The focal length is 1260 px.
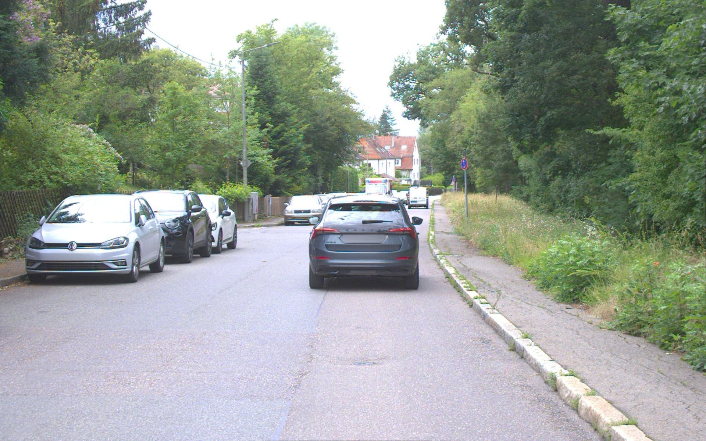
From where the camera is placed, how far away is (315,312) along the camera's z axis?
622 inches

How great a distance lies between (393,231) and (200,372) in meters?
8.39

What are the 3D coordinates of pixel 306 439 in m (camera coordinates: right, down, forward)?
(-0.27, 1.36, 7.69)

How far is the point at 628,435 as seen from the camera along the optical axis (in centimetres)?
744

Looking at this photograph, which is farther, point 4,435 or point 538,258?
point 538,258

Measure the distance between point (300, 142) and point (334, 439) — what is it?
65.4m

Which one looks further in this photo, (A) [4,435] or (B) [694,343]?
(B) [694,343]

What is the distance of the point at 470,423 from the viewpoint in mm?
8419

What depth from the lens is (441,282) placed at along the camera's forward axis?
69.4 feet

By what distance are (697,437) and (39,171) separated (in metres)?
24.4

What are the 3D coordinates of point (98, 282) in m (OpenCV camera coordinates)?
(-4.06, 1.07, 20.26)

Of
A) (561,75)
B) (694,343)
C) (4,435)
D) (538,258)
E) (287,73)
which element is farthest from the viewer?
(287,73)

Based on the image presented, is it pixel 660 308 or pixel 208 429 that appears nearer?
pixel 208 429

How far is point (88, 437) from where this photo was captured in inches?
300

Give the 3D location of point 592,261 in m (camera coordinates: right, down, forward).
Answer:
(3.19, 0.60, 16.67)

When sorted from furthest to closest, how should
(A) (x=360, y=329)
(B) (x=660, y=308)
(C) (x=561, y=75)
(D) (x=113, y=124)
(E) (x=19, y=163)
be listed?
1. (D) (x=113, y=124)
2. (C) (x=561, y=75)
3. (E) (x=19, y=163)
4. (A) (x=360, y=329)
5. (B) (x=660, y=308)

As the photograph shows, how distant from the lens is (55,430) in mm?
7812

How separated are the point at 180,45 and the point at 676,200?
40280 mm

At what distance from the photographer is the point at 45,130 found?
1171 inches

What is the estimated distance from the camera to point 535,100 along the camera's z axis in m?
34.1

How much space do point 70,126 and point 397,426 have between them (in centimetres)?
2262

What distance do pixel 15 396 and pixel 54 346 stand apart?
10.0 feet

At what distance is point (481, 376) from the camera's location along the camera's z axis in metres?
10.3
